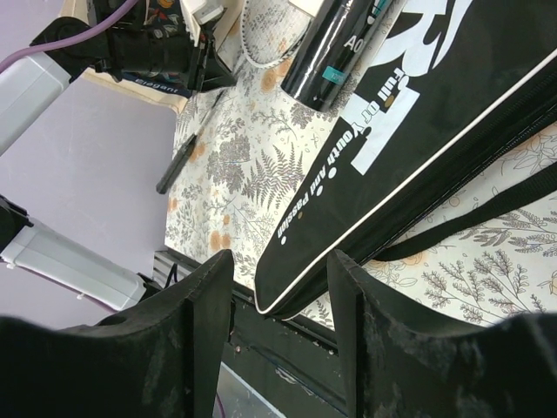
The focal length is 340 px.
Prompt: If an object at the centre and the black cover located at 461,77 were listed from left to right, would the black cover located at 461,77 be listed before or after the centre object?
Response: after

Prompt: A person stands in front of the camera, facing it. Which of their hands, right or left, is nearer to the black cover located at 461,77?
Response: left

